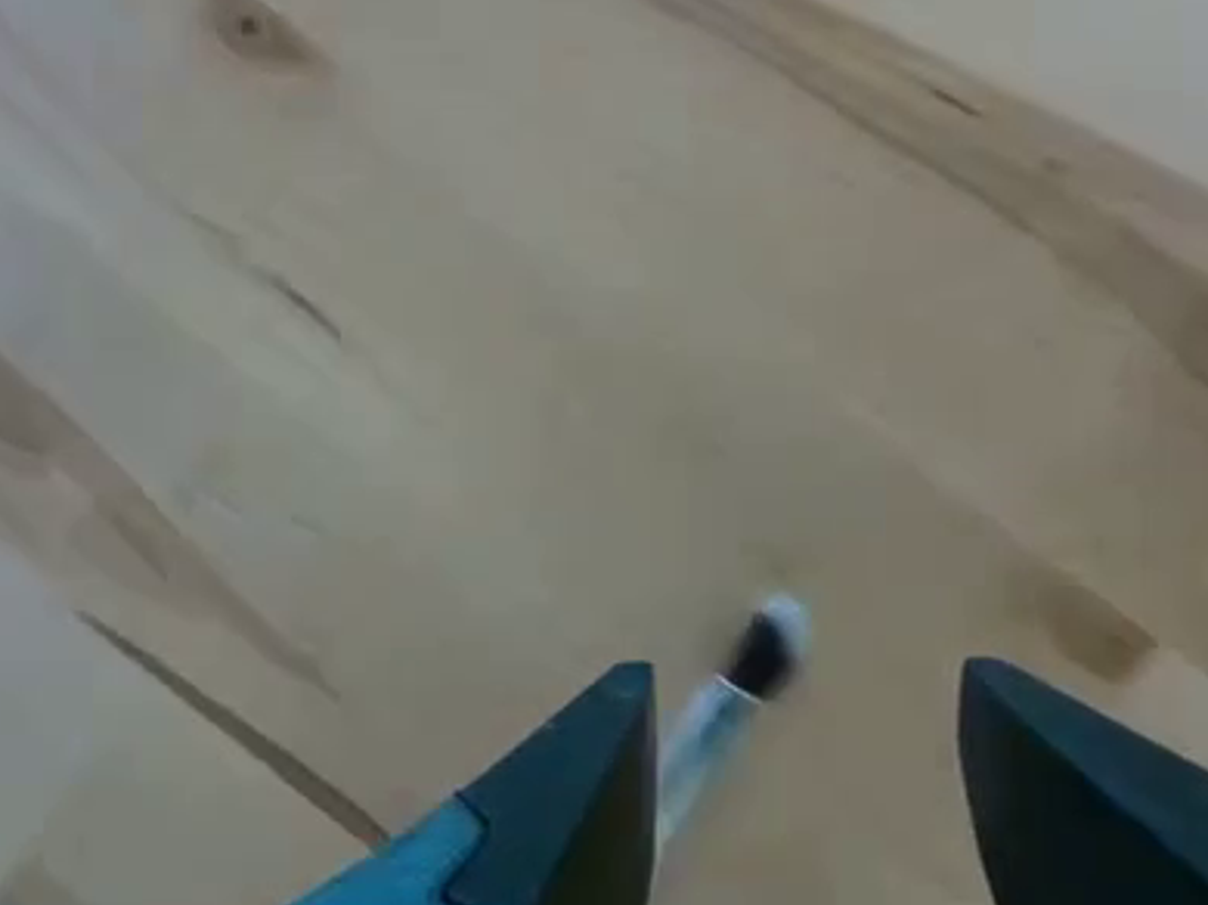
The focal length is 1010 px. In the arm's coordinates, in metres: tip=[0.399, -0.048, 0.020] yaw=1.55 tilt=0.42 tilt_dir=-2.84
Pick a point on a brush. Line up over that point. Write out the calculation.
Brush: pixel (735, 689)
Going straight down, the gripper lands at: (837, 685)
Offset right in the picture ~ -0.013 m
Offset up in the picture ~ 0.000 m
Picture right, in the arm's axes = (cos(yaw), sin(yaw)) = (cos(1.55), sin(1.55)) = (0.021, 1.000)
Picture up, in the arm's axes = (-sin(yaw), cos(yaw)) = (-1.000, 0.021)
Move = offset right * picture right + offset up * picture up = -0.013 * (0.021, 1.000) + 0.000 * (-1.000, 0.021) = (0.000, -0.013) m
New position = tip + move = (0.399, -0.048) + (0.000, -0.013) = (0.399, -0.061) m
Distance to move = sqrt(0.000**2 + (-0.013)**2) = 0.013 m
Already lined up (within 0.02 m)? 0.013 < 0.02, so yes
